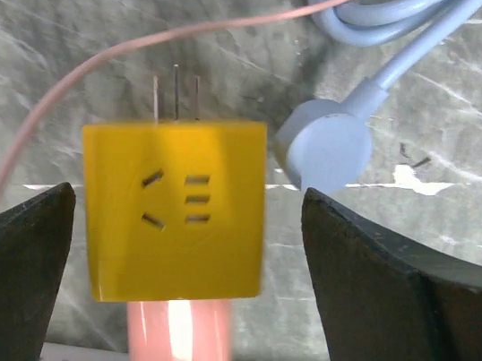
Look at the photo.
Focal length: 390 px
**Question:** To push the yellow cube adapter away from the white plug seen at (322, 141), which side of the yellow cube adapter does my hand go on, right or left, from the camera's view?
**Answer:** right

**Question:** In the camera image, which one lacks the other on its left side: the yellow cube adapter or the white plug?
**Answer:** the yellow cube adapter

